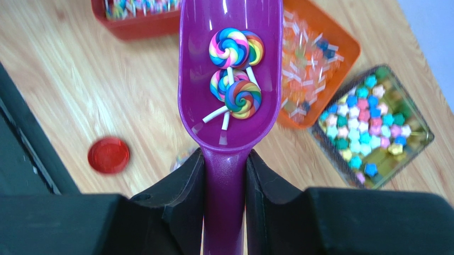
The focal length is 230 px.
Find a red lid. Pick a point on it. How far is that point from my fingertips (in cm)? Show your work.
Where the fingertips would meet: at (223, 153), depth: about 14.9 cm
Red lid: at (108, 155), depth: about 37.9 cm
Forward = object depth - fingertip depth = 37.9 - 14.9 = 23.0 cm
Right of the fingertips: about -19.2 cm
Down from the fingertips: about 3.1 cm
Distance = sqrt(forward^2 + right^2 + down^2) = sqrt(23.0^2 + (-19.2)^2 + 3.1^2) = 30.1 cm
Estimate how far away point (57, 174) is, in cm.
38.2
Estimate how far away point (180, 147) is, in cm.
40.1
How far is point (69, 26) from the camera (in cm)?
37.8
